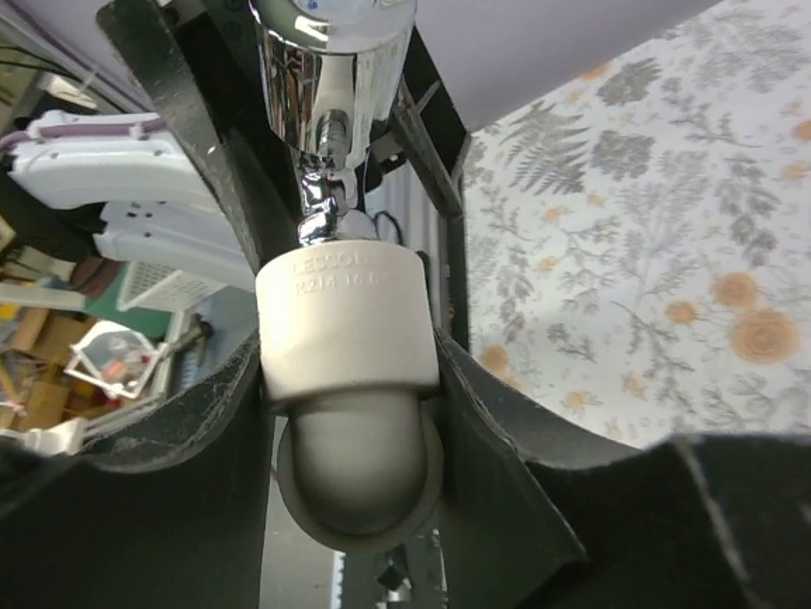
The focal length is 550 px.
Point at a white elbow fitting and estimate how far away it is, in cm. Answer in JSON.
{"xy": [350, 369], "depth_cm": 10.0}
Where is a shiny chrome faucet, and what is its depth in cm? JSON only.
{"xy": [331, 0], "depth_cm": 9.9}
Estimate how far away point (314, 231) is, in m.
0.120
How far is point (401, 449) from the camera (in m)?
0.101
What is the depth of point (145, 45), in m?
0.176
